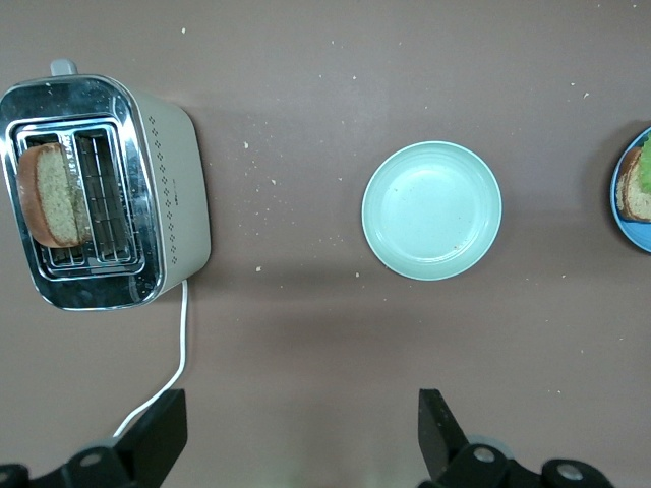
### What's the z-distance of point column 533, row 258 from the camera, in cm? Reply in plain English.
The z-distance from the camera to point column 533, row 258 is 59.0 centimeters.

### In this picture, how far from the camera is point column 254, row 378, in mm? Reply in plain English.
The camera is separated from point column 254, row 378 by 641 millimeters.

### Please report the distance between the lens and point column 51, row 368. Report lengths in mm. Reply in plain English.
In this image, the depth of point column 51, row 368 is roughly 650 millimeters.

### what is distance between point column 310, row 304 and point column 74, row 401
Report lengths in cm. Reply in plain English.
The vector from point column 310, row 304 to point column 74, row 401 has a length of 43.8 centimeters.

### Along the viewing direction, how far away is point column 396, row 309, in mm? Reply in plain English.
The distance between the lens and point column 396, row 309 is 611 millimeters.

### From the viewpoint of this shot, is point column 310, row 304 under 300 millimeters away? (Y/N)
N

